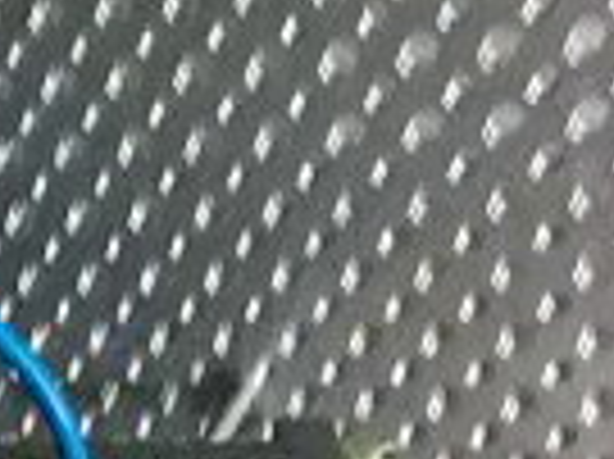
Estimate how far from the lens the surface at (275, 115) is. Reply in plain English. Roughly 37.4 centimetres from the viewpoint.
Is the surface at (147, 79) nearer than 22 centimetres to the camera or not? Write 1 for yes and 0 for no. 0
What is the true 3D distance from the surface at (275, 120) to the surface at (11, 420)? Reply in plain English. ~13.5 centimetres
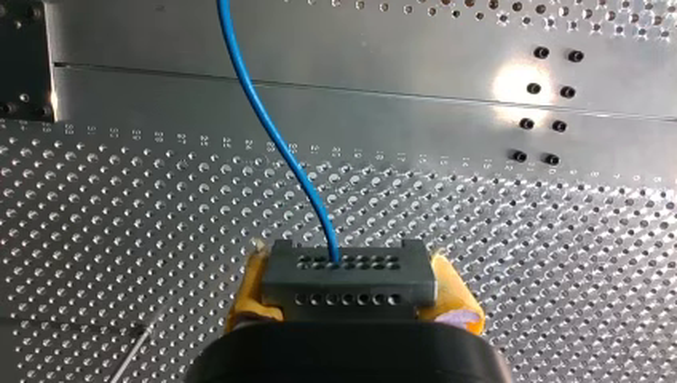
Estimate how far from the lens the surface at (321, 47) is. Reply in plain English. Roughly 40.9 centimetres from the viewpoint.
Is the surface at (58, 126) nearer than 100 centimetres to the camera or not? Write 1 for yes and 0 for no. 1
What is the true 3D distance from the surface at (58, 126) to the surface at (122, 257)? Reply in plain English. ~13.3 centimetres
